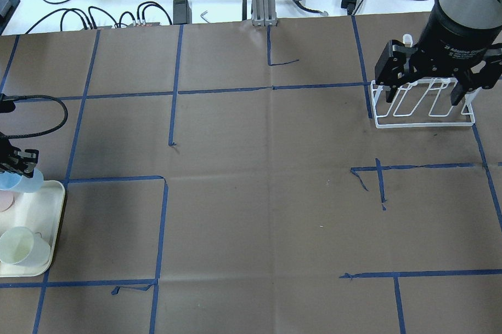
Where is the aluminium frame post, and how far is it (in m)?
(263, 12), 1.029 m
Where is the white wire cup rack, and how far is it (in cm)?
(423, 103), 93.7 cm
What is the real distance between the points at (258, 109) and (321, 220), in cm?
32.3
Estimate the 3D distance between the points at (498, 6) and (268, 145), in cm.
59.9
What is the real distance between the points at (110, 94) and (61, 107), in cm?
13.3
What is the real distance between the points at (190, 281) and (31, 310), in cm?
32.9
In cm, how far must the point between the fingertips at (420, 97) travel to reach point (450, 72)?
8.7
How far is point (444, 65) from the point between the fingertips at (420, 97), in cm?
12.3
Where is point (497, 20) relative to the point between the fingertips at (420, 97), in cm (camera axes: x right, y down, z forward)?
-0.1, -3.6, -18.5
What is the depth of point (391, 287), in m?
0.765
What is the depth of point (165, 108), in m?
0.979
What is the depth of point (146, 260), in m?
0.817
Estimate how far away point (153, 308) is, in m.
0.774
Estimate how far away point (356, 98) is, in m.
0.952
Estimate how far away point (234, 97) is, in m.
0.977
